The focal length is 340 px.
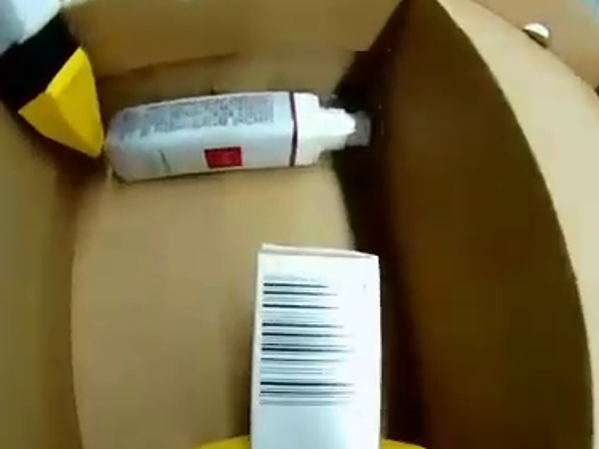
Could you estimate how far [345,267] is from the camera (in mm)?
77

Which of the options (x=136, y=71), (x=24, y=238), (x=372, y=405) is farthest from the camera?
(x=136, y=71)

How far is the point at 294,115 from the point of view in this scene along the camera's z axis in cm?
13.8

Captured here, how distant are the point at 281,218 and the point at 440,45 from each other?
3.78 inches

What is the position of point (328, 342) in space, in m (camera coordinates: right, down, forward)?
(0.006, 0.025, 0.068)

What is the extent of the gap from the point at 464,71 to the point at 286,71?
2.89 inches

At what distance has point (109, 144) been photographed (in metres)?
0.128

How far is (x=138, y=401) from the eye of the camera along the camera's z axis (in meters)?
0.110

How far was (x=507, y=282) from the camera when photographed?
0.078 metres

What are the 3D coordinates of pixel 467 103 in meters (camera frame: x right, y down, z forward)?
(0.050, -0.039, 0.089)

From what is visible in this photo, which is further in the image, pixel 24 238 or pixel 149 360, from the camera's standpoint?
pixel 149 360

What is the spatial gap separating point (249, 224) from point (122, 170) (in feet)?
0.214

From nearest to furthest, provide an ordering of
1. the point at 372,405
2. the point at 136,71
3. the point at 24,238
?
the point at 372,405
the point at 24,238
the point at 136,71

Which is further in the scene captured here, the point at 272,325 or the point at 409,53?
the point at 409,53

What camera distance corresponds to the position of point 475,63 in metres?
0.082

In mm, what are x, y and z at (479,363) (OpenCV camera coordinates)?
(56, 40, 87)

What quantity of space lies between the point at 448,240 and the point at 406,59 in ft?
0.236

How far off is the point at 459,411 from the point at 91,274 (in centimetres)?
15.9

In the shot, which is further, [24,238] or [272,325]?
[24,238]

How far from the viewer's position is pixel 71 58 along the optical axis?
0.288ft

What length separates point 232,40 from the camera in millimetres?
115

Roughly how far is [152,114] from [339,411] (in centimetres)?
13.4

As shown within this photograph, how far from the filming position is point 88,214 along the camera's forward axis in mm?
141
